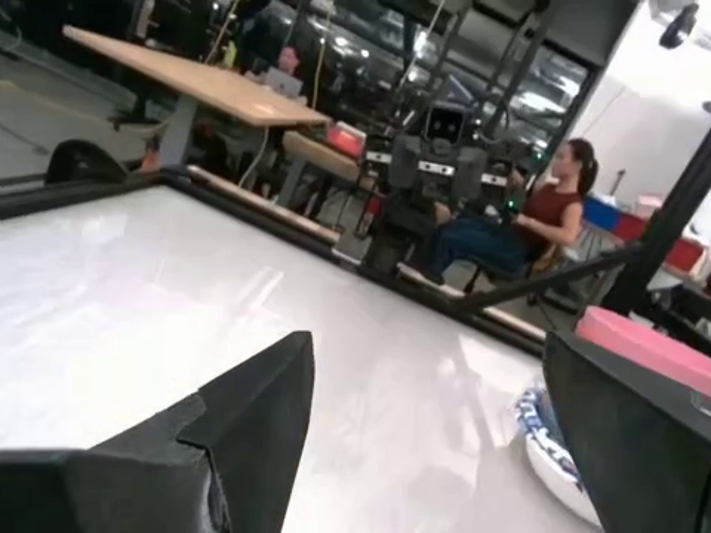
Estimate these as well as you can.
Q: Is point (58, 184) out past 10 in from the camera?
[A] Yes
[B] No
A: [A]
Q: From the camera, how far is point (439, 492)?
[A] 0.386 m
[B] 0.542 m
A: [A]
